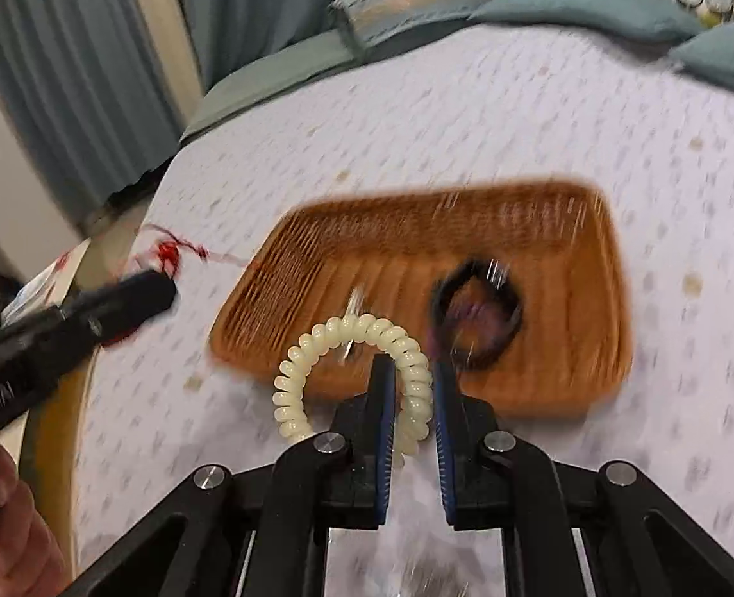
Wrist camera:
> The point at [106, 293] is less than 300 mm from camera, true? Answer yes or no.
yes
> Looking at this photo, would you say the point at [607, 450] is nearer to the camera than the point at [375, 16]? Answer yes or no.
yes
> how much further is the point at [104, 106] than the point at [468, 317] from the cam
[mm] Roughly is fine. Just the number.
1418
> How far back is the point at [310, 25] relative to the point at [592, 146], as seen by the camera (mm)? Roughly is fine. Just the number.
1443
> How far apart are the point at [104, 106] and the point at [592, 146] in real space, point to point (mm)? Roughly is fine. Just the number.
2379
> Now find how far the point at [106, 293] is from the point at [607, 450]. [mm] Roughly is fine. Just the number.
266
